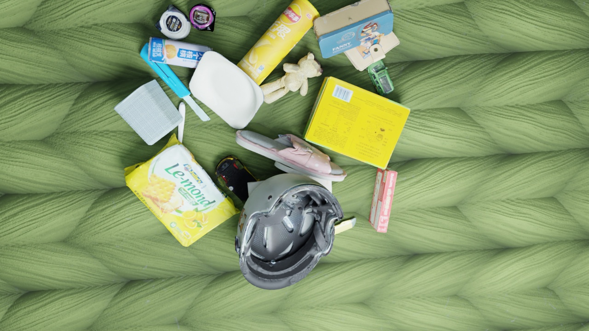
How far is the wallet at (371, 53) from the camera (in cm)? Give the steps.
Edge pixels: (350, 62), (399, 40)
Actual span ~ 12.3 cm
Apparent span = sqrt((399 - 350)**2 + (62 - 40)**2) = 54 px
Focal length ~ 420 px
Depth = focal length * actual span / apparent span = 420 * 12.3 / 54 = 95.7 cm
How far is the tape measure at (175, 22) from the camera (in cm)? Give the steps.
Edge pixels: (161, 14), (188, 34)
Actual span ~ 7.4 cm
Apparent span = sqrt((188 - 161)**2 + (34 - 14)**2) = 34 px
Depth = focal length * actual span / apparent span = 420 * 7.4 / 34 = 91.4 cm
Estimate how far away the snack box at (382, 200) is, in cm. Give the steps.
Edge pixels: (387, 168), (377, 231)
Actual span ~ 15.7 cm
Apparent span = sqrt((387 - 377)**2 + (231 - 168)**2) = 64 px
Depth = focal length * actual span / apparent span = 420 * 15.7 / 64 = 103.0 cm
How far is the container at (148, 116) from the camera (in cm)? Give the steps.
Edge pixels: (133, 91), (167, 134)
Actual span ~ 12.2 cm
Apparent span = sqrt((167 - 133)**2 + (134 - 91)**2) = 55 px
Depth = focal length * actual span / apparent span = 420 * 12.2 / 55 = 93.2 cm
